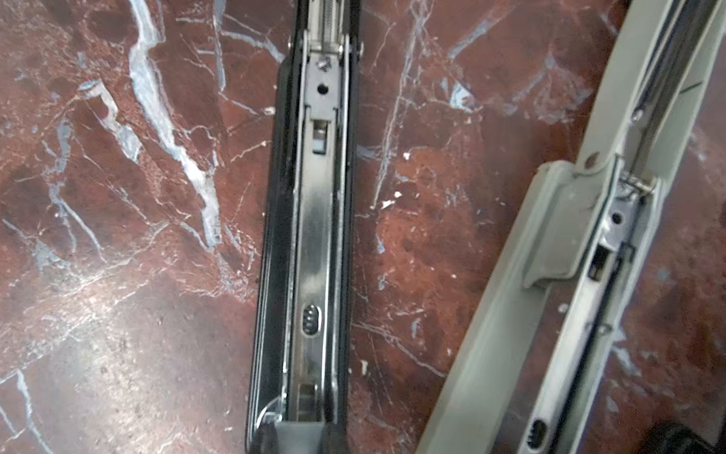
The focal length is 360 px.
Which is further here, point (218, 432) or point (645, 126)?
point (645, 126)

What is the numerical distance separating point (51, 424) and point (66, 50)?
5.42 inches

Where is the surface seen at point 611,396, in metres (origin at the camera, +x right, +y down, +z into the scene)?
(0.094, 0.062, 0.161)

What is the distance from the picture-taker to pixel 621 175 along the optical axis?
14.1cm

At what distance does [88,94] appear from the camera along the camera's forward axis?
12.8 cm

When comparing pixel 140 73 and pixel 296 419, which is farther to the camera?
pixel 140 73

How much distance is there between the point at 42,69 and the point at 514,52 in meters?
0.196

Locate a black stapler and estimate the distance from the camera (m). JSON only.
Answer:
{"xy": [318, 245], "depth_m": 0.116}

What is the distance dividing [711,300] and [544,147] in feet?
0.287

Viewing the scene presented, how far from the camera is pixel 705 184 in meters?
0.181

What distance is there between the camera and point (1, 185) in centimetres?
11.6

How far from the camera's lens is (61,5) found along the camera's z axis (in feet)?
0.423

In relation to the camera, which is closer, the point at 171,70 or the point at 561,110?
the point at 171,70

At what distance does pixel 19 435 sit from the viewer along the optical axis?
0.358 feet

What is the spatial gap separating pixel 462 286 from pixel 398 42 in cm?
9.9

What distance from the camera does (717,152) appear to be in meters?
0.184

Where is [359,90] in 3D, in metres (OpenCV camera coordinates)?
(-0.003, -0.053, 0.153)

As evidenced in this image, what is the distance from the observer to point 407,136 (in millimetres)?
155
